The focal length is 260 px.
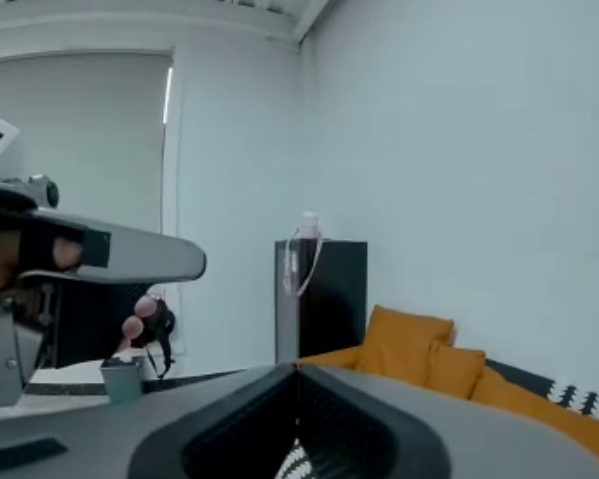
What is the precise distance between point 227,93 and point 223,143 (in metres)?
0.40

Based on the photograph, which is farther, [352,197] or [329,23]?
[329,23]

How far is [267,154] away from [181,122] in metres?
0.63

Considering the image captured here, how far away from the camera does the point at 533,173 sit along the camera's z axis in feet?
1.99

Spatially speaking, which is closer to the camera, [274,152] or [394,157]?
[394,157]

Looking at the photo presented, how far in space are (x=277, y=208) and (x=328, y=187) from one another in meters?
0.39

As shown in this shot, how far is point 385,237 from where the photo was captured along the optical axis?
122.3cm

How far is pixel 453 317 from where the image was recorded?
87.3cm

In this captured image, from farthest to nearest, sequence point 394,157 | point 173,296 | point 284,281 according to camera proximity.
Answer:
point 173,296 → point 284,281 → point 394,157

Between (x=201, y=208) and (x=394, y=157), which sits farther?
(x=201, y=208)

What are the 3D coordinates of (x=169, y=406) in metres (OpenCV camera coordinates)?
(-0.042, 0.054, 0.072)

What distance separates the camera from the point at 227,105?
1696 millimetres

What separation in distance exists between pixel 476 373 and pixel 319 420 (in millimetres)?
836

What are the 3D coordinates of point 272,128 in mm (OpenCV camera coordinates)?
(-199, -812, 1813)

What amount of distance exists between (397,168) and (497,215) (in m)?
0.52

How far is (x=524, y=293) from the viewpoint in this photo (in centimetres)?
63.7

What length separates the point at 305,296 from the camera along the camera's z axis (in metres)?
1.22

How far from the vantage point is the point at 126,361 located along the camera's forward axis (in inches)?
55.91

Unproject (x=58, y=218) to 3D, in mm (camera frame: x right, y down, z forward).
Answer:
(-116, -9, 100)

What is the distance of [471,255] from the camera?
2.676 ft

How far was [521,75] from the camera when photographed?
0.59m

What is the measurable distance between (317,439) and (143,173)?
1.96 meters

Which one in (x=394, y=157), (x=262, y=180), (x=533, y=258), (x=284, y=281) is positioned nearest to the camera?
(x=533, y=258)
